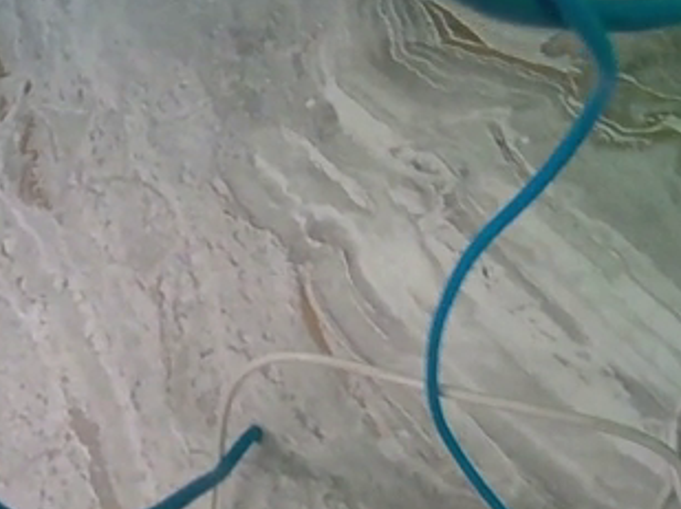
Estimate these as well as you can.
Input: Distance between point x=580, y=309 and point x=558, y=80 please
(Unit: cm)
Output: 5.6 centimetres
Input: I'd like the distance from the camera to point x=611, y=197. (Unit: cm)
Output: 18.1 centimetres
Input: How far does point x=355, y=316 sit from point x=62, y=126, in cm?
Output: 10.5 centimetres
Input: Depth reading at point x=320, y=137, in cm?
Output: 20.8 centimetres
